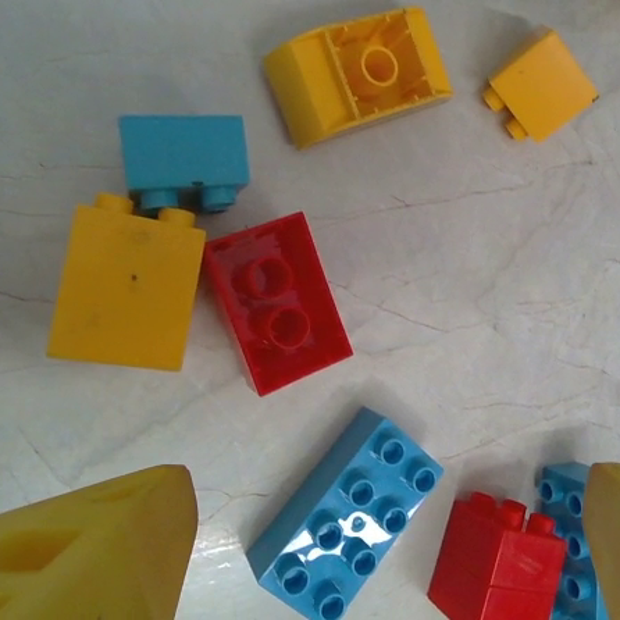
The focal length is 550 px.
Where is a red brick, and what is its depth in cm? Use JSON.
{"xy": [499, 565], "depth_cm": 18.5}
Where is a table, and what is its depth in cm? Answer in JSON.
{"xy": [531, 273], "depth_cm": 23.1}
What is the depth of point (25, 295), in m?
0.155
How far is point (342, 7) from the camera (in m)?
0.196
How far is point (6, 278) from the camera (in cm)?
15.3
